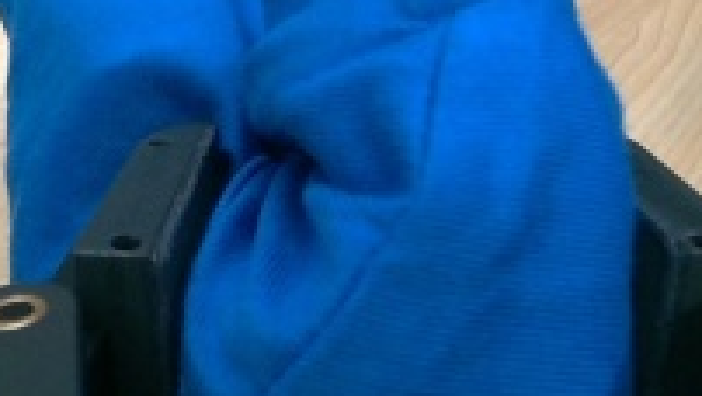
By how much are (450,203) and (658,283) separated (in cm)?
2.5

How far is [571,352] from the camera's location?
0.228ft

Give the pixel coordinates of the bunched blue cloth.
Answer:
(349, 171)

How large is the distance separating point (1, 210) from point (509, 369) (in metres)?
0.245

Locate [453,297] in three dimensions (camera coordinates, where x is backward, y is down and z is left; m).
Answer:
(-0.066, 0.008, -0.009)

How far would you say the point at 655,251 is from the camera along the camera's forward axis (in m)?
0.076

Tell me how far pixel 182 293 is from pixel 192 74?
27mm

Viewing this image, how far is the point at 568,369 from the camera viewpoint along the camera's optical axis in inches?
2.73

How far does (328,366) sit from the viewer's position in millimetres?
67

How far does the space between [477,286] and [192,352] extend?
3.0 centimetres

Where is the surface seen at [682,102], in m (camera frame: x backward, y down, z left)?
(-0.350, -0.044, -0.150)

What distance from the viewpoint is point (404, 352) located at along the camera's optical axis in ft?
0.219

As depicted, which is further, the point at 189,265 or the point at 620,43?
the point at 620,43

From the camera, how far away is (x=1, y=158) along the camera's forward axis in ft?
0.927

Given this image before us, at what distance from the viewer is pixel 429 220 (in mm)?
66

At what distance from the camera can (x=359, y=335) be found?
6.6 centimetres

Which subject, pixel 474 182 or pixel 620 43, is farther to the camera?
pixel 620 43
